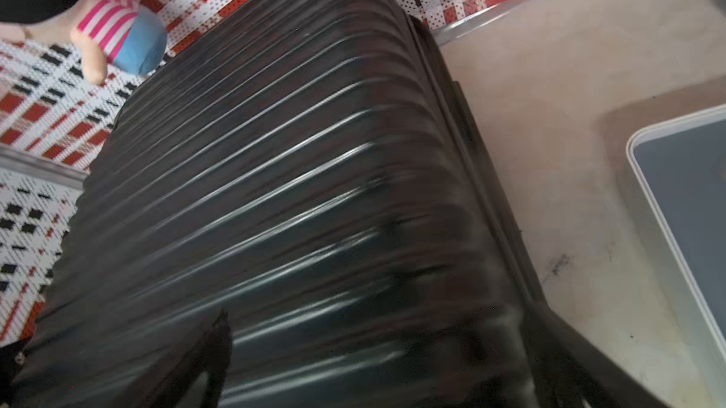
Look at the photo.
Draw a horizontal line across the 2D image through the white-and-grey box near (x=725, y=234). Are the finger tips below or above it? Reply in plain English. The finger tips appear below the white-and-grey box near (x=725, y=234) in the 2D image.
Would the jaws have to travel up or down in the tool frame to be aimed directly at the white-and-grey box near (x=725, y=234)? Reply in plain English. In the gripper's own frame, pointing straight at the white-and-grey box near (x=725, y=234) requires the gripper to move down.
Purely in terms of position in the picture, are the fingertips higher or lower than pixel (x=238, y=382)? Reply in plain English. The fingertips are higher in the picture.
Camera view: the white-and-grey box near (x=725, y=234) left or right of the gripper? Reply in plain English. Relative to my fingers, the white-and-grey box near (x=725, y=234) is on my right.
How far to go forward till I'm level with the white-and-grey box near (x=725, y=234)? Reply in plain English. Projected onto the approach axis, the distance from the fingertips to the white-and-grey box near (x=725, y=234) comes to 9.0 cm.
